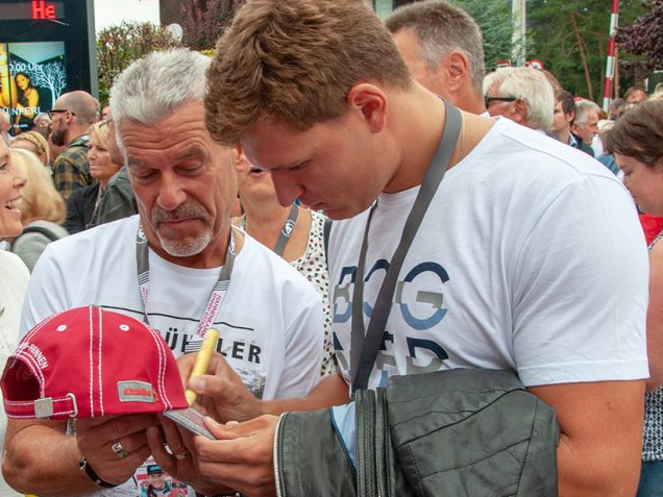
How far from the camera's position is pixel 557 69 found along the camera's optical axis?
52001 millimetres

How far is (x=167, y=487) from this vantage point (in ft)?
6.84

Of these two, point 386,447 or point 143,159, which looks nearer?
point 386,447

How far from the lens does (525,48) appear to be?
24.6m

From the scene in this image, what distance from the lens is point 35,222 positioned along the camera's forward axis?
356 cm

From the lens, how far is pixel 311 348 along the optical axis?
2.31m

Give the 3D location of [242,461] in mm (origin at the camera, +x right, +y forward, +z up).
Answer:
(-157, 1513, -375)

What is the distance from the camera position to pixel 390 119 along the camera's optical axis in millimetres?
1639

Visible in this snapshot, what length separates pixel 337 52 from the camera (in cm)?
155

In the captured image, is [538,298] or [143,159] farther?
[143,159]

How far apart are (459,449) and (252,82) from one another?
727mm

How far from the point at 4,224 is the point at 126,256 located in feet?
3.25

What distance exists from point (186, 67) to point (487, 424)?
1266mm

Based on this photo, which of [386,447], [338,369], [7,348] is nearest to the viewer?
[386,447]

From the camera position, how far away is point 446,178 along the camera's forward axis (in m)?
1.62

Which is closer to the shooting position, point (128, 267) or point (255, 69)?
point (255, 69)

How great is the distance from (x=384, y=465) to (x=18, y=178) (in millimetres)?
2191

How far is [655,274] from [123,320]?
2277mm

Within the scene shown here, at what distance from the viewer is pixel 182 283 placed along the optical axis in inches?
87.1

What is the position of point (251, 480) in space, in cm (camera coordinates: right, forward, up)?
(-14, 151, -41)

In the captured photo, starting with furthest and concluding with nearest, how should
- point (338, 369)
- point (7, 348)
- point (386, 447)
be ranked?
point (7, 348) > point (338, 369) > point (386, 447)

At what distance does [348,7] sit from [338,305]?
642 millimetres

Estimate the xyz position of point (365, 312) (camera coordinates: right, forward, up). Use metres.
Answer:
(0.07, 1.75, -0.13)
